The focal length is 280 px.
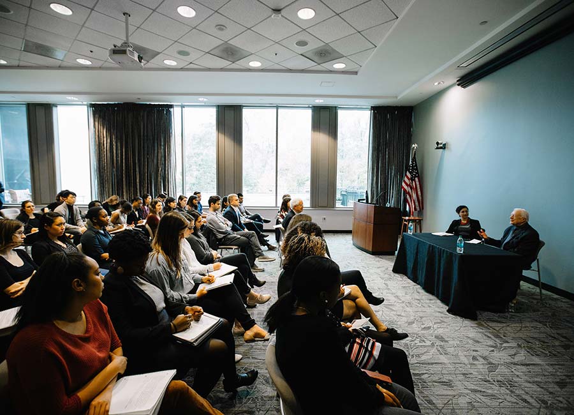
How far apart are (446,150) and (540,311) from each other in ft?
14.0

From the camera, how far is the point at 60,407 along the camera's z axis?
3.34ft

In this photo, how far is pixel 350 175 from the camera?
8781mm

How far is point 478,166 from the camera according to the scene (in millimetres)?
5668

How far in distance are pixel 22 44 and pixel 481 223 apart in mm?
8978

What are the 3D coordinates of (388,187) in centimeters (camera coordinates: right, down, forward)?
(310, -61, 856)

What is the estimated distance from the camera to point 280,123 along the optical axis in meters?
8.66

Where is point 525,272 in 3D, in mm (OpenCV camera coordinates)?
(3919, 1062, 4617)

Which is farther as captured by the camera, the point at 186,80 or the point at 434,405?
the point at 186,80

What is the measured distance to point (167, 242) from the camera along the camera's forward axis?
224 cm

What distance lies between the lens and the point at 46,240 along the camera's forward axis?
2855mm

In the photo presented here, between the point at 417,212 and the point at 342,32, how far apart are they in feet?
17.6

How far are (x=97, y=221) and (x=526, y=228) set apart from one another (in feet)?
18.1

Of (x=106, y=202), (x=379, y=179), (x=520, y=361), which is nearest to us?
(x=520, y=361)

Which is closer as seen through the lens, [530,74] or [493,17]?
[493,17]

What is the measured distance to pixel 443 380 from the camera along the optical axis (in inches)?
87.5

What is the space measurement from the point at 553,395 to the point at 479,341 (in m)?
0.71

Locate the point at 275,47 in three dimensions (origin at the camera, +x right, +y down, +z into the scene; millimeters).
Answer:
(-206, -2783, 4902)

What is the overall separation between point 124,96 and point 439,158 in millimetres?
8480

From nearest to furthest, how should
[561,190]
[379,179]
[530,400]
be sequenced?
[530,400] → [561,190] → [379,179]

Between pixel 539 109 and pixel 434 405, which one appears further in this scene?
pixel 539 109

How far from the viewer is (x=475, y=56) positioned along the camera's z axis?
193 inches

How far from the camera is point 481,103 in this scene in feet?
18.2
